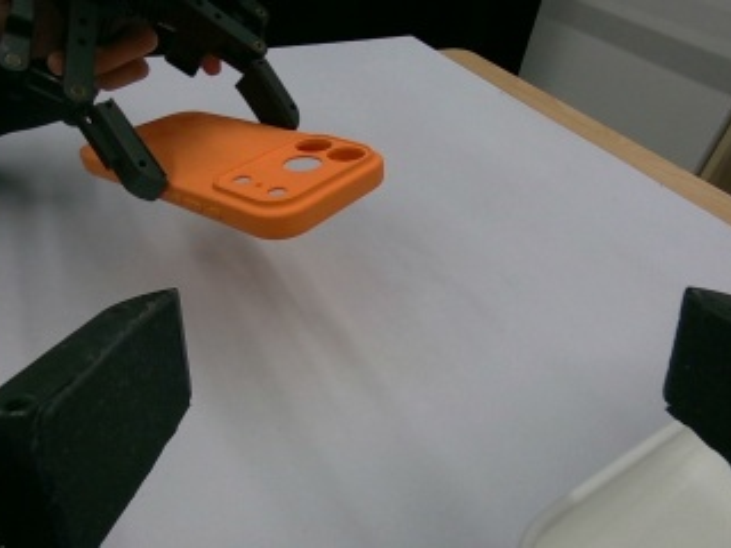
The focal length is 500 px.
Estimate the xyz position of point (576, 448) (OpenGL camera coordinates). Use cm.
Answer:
(10.0, -8.3, -23.1)

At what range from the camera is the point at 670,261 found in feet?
1.14

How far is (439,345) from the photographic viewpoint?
0.895ft

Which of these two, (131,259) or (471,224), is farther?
(471,224)

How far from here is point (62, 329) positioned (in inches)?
10.25

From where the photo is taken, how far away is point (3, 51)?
0.19 meters

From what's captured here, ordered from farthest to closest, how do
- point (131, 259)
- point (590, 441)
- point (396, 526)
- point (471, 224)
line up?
1. point (471, 224)
2. point (131, 259)
3. point (590, 441)
4. point (396, 526)

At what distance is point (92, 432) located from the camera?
6.5 cm

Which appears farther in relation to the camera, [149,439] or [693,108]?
[693,108]

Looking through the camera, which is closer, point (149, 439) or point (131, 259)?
point (149, 439)

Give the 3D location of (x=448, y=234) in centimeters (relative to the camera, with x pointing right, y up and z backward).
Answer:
(5.9, 2.8, -35.0)

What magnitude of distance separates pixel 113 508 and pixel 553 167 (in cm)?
43.7

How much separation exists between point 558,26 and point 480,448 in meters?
1.66

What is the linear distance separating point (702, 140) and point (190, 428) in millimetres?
1535

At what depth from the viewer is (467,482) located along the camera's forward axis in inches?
8.46

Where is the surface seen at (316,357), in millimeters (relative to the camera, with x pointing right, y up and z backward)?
(-25, -43, -260)

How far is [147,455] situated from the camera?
79mm

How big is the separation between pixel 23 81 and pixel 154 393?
17.6 cm

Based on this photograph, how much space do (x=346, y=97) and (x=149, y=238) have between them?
275mm

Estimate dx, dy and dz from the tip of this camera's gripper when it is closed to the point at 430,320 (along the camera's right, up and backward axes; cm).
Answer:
(2.5, -2.1, -17.4)

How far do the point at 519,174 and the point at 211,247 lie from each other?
0.26 m

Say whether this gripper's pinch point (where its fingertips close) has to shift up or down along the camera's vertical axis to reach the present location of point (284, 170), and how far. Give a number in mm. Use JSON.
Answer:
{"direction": "up", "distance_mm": 50}

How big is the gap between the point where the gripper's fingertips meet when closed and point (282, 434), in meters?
0.14

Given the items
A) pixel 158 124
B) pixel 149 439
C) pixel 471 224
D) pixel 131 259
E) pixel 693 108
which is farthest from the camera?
pixel 693 108

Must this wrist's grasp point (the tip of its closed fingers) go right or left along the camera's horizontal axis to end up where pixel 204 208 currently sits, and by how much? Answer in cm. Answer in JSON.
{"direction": "left", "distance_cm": 7.6}

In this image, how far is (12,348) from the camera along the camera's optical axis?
24.9cm

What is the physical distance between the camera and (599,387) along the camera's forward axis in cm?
26.0
